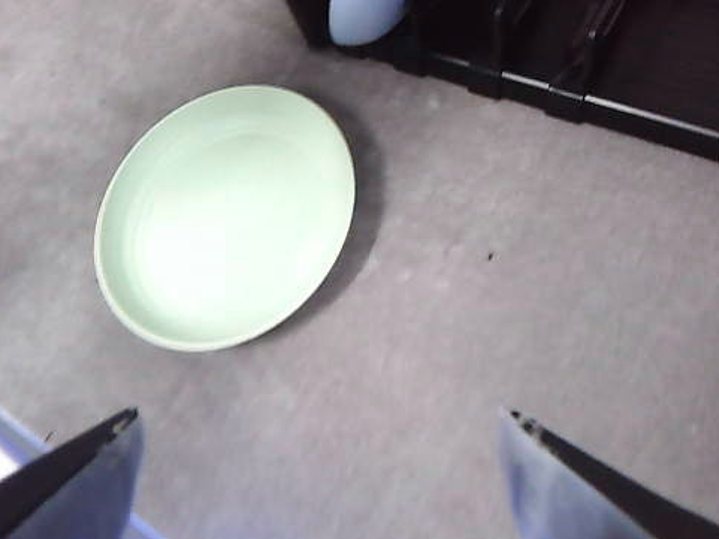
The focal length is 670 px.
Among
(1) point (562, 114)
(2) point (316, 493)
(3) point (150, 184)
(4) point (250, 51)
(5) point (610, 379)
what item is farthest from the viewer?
(4) point (250, 51)

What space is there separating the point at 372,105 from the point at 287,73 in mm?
81

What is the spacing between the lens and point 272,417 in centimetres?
42.7

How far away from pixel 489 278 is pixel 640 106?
5.27 inches

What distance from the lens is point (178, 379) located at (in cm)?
45.8

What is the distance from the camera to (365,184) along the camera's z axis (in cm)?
47.0

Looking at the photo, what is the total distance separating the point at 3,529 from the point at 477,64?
1.389ft

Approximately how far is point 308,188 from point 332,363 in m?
0.129

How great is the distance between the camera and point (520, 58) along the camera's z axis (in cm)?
45.6

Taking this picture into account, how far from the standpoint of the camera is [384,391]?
0.412 metres

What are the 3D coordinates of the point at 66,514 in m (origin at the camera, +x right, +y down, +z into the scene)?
(-0.042, 0.035, 0.094)

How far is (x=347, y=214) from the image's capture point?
0.445m

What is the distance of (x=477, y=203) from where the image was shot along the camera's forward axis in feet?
1.441

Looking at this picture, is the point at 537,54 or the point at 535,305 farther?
the point at 537,54

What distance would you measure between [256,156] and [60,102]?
0.213 m

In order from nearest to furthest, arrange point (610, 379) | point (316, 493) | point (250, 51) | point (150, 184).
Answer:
point (610, 379) < point (316, 493) < point (150, 184) < point (250, 51)

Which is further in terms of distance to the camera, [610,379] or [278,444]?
[278,444]

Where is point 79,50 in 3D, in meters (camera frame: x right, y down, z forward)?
(-0.250, -0.196, 0.605)

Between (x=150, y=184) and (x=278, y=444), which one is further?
(x=150, y=184)

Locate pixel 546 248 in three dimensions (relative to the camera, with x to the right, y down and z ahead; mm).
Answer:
(113, -13, 415)

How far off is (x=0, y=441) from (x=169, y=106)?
0.288m

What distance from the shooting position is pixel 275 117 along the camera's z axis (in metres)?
0.494

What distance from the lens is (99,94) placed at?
578mm
